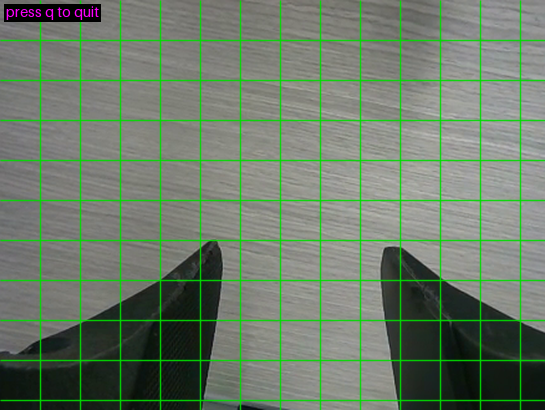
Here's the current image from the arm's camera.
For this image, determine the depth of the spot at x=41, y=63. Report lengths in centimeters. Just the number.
25.9
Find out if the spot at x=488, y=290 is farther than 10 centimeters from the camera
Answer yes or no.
yes
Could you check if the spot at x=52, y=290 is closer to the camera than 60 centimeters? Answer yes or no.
yes
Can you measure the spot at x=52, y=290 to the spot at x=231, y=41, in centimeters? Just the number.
21.1
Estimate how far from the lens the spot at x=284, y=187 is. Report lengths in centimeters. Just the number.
26.8
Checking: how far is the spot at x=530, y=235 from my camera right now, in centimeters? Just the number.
25.4
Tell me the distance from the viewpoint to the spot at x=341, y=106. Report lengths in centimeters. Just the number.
24.1
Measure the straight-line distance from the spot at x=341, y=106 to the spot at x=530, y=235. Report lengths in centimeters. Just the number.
12.6
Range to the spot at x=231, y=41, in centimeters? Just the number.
23.5
